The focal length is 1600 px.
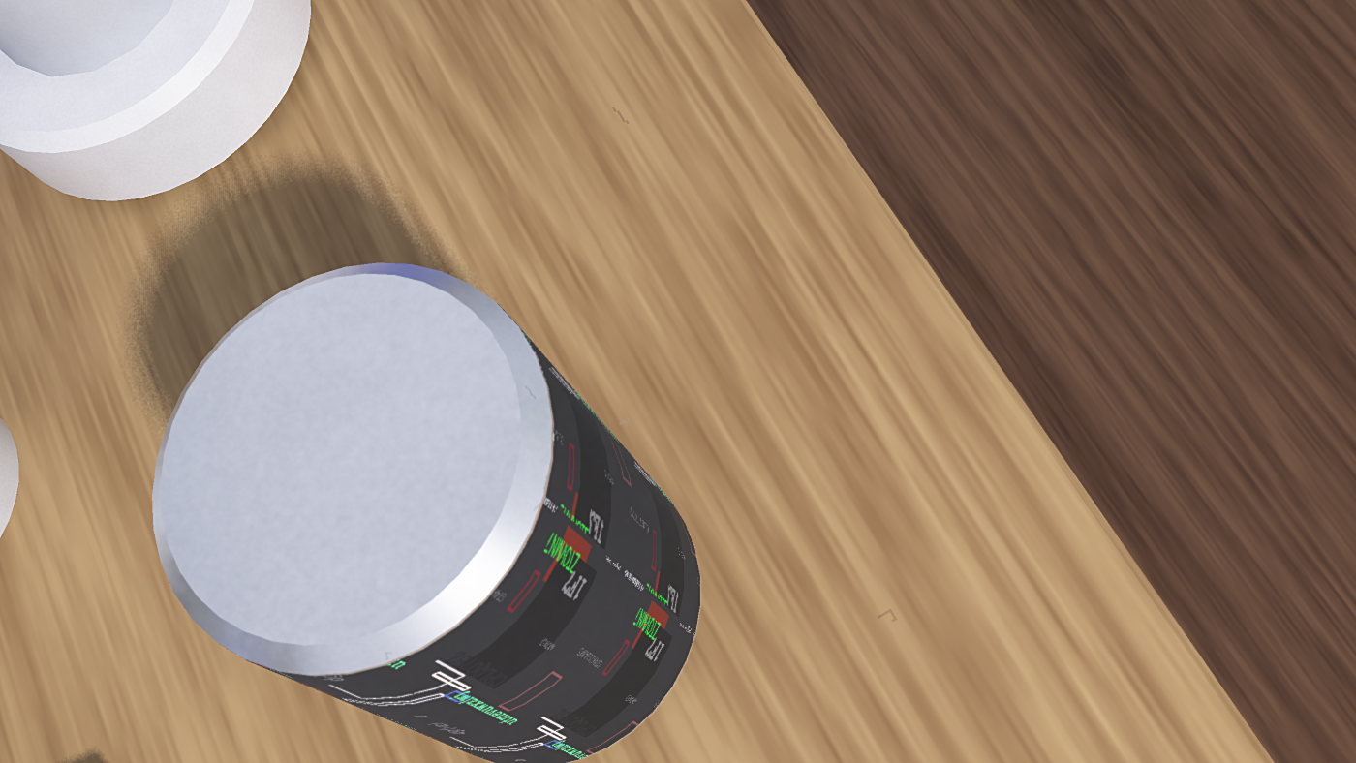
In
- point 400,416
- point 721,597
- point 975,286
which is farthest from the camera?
point 975,286

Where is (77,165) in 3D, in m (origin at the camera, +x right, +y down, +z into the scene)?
(-0.158, -0.057, 0.423)

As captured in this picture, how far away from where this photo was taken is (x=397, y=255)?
41.5cm

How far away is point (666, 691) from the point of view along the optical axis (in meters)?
0.348

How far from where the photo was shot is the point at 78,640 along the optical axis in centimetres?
39.8

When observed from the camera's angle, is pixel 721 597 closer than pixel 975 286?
Yes

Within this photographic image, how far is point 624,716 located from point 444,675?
7.5cm

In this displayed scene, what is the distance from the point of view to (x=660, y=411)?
0.380 meters

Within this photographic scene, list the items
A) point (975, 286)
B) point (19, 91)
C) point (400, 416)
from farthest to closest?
point (975, 286)
point (19, 91)
point (400, 416)

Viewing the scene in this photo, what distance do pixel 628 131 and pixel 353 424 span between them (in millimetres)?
163

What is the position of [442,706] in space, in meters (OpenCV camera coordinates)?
(-0.042, 0.058, 0.288)

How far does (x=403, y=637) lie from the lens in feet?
0.842

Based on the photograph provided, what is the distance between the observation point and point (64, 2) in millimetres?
396

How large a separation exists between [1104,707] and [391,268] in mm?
170

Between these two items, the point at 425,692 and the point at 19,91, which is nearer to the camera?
the point at 425,692

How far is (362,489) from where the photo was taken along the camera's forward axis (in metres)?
0.266

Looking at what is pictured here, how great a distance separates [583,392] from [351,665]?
13.9 centimetres

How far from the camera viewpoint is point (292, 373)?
27.8cm

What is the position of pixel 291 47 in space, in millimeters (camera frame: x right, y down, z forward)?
(-105, -91, 437)

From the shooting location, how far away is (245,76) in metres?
0.424

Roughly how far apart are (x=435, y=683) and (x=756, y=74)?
0.196 metres

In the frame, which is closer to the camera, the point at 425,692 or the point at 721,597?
the point at 425,692

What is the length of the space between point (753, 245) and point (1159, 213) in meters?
0.715
